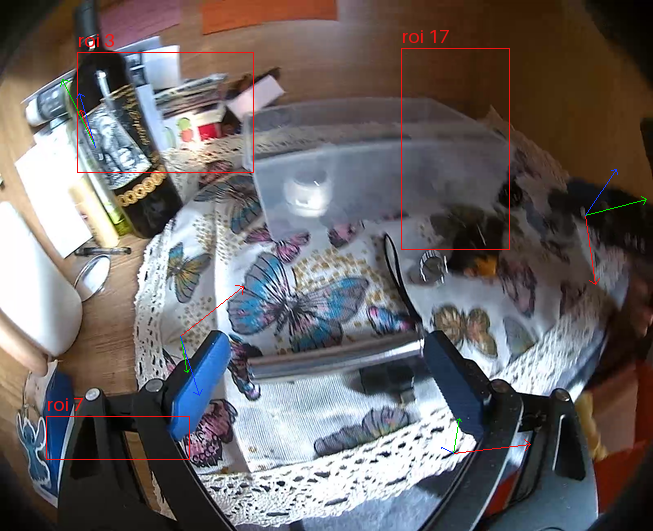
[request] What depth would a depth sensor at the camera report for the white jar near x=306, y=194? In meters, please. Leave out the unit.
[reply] 0.17
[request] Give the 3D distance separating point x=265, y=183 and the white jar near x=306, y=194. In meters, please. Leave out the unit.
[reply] 0.03
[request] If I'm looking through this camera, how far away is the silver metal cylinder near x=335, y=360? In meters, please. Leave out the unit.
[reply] 0.13
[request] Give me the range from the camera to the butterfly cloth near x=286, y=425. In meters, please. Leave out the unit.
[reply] 0.11
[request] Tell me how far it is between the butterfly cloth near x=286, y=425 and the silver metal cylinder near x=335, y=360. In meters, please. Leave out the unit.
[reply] 0.04
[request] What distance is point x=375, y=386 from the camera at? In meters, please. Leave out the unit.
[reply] 0.13
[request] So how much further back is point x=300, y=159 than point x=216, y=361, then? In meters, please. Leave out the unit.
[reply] 0.06
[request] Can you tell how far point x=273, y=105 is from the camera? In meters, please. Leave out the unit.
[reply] 0.30
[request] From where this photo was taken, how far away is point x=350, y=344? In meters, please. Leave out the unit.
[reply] 0.13
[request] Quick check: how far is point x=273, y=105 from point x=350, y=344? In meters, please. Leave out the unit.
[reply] 0.32
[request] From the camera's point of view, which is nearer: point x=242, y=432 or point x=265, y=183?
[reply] point x=242, y=432
